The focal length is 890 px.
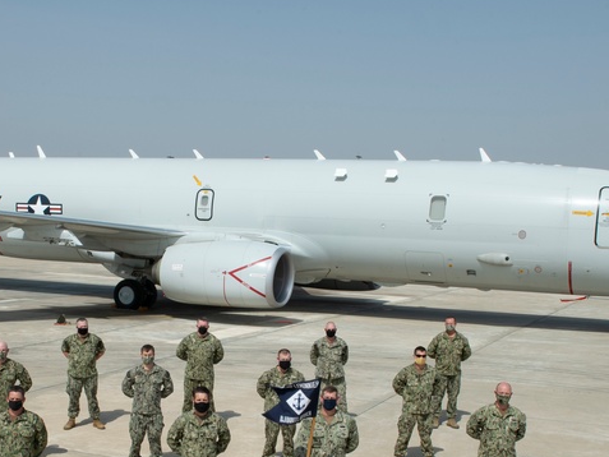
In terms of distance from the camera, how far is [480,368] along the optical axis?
1745 cm

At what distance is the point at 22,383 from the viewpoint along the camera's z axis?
1049 cm

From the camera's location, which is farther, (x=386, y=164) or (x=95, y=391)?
(x=386, y=164)

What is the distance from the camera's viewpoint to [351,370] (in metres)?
16.7

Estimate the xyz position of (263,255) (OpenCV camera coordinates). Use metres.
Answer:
(-1.00, 0.67, 21.67)

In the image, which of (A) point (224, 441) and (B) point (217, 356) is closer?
(A) point (224, 441)

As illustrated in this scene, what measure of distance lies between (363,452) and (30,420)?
194 inches

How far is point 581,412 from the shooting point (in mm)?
14101

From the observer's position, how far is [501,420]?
8882 millimetres

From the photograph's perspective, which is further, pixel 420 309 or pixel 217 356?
pixel 420 309

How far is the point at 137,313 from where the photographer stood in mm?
23953

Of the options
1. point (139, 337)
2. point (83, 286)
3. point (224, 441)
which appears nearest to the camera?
point (224, 441)

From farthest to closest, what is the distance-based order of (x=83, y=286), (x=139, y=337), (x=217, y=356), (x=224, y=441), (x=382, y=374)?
(x=83, y=286) → (x=139, y=337) → (x=382, y=374) → (x=217, y=356) → (x=224, y=441)

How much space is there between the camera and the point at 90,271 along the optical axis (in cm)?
3704

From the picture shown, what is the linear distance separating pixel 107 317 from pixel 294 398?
1506cm

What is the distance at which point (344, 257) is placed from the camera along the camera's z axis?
23.3 m

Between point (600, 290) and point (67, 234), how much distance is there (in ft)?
43.3

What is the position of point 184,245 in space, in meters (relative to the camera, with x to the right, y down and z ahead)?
(-3.07, 0.44, 22.74)

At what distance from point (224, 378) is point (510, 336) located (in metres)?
8.94

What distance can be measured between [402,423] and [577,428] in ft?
12.0

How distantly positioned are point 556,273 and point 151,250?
10.2 m

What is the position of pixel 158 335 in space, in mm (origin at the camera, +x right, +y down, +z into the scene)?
(-3299, 2424, 20036)

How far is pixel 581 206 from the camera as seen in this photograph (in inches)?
849
